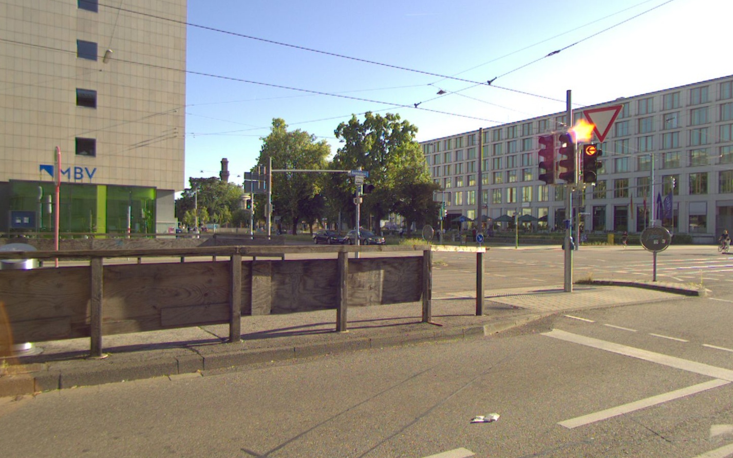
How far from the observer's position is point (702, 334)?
24.0 ft

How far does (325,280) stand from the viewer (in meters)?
6.41

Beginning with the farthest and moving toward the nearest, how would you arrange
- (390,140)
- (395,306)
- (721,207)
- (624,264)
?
(721,207) → (390,140) → (624,264) → (395,306)

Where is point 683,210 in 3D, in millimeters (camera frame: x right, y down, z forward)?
(47531, -2667, 78801)

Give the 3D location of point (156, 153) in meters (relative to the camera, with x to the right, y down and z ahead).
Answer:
(-15.85, -5.47, 37.31)

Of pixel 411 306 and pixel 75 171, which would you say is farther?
pixel 75 171

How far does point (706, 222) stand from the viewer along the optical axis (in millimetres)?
76190

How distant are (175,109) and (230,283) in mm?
36202

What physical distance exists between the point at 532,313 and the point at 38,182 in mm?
31046

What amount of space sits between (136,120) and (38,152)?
6.84 m

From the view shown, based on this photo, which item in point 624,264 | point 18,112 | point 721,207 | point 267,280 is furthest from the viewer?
point 721,207

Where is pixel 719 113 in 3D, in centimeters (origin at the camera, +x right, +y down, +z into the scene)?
(5045, -1595, 7542)

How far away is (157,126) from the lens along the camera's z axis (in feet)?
122

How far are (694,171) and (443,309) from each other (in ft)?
276

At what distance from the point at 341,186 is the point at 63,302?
64343mm

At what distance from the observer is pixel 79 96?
1521 inches

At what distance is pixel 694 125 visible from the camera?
77678 millimetres

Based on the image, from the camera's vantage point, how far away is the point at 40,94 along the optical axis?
108ft

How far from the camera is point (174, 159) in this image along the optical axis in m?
38.0

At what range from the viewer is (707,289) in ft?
40.6

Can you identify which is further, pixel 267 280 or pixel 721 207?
pixel 721 207

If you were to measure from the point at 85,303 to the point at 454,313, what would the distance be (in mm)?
5068
